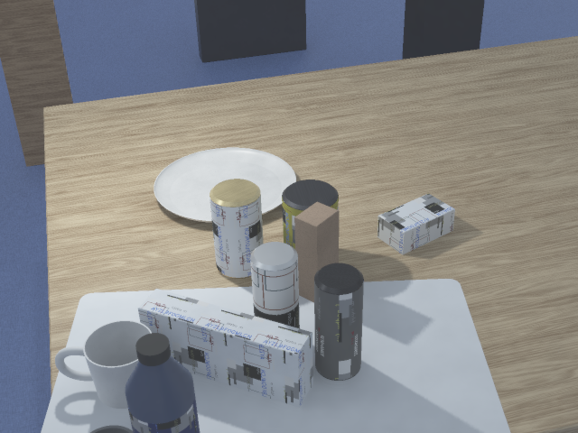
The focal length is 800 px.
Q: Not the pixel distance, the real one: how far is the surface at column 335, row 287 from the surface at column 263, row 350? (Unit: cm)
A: 10.4
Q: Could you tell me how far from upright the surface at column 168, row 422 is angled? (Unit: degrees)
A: 0
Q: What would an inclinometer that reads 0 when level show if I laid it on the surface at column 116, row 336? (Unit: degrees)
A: 86
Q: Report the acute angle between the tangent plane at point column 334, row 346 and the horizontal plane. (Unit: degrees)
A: 90
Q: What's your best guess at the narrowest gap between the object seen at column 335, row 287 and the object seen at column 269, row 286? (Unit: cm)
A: 2.9
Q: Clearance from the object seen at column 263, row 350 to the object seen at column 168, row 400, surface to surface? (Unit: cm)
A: 9.3
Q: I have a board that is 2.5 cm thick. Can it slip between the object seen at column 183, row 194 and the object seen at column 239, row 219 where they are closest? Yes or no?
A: Yes
